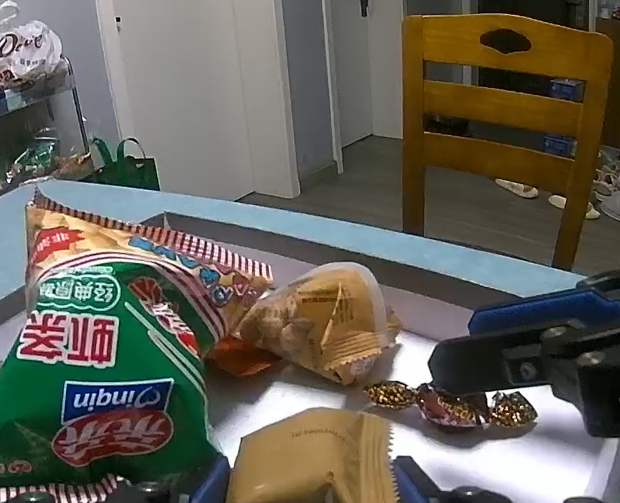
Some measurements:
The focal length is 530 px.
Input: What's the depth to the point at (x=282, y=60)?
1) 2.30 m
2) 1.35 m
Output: 1
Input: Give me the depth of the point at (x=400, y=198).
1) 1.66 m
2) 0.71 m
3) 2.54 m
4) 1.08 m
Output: 3
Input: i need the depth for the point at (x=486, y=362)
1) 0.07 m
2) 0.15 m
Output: 2
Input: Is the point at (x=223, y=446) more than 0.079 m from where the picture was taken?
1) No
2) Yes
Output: 2
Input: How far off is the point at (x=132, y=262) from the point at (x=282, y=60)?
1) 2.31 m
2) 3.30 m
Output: 1
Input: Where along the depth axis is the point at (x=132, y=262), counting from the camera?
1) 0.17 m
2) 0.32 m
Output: 1
